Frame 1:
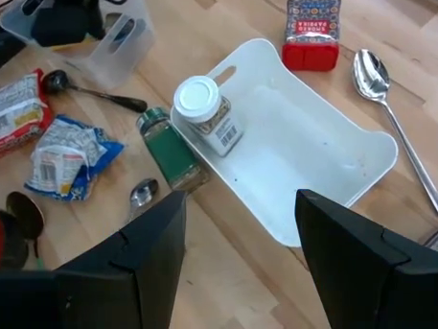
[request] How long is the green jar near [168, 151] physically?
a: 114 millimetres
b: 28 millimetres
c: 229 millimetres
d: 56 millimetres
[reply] a
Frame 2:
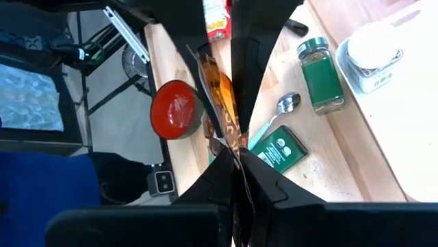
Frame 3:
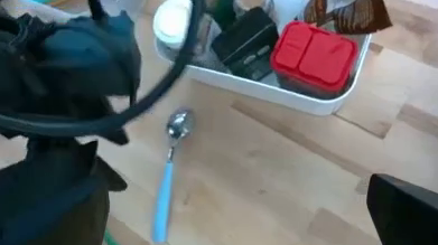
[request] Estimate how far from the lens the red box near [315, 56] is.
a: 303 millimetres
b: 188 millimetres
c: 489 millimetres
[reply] a
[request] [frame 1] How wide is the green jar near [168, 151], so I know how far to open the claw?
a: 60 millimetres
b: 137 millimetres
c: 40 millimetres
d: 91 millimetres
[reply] c
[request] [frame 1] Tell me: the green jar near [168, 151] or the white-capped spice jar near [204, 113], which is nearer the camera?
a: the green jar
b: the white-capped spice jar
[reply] b
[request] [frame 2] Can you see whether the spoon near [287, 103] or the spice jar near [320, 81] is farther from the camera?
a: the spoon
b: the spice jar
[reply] a
